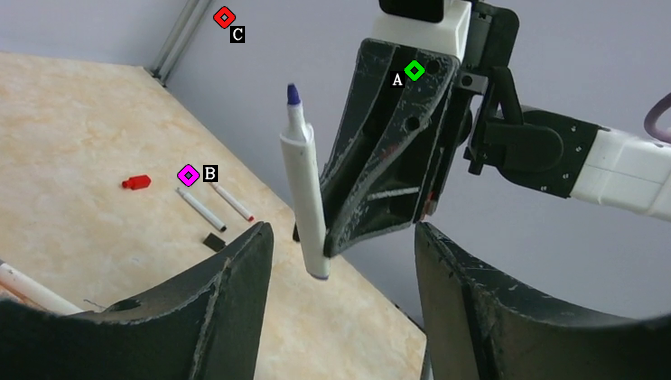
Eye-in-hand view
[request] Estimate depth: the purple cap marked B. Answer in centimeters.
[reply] I'd say 55.2 centimeters.
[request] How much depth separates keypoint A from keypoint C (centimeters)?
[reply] Close to 53.0 centimeters.
